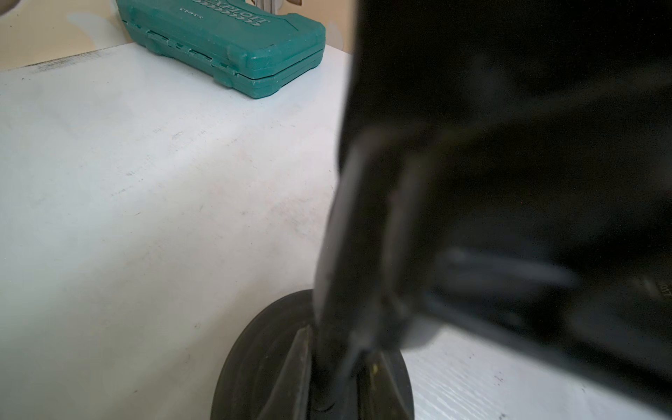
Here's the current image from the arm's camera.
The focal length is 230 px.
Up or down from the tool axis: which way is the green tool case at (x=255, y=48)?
It's up.
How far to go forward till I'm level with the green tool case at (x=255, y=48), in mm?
I'd say 272 mm.
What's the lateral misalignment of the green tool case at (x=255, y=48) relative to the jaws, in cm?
About 9.6 cm left, I think.
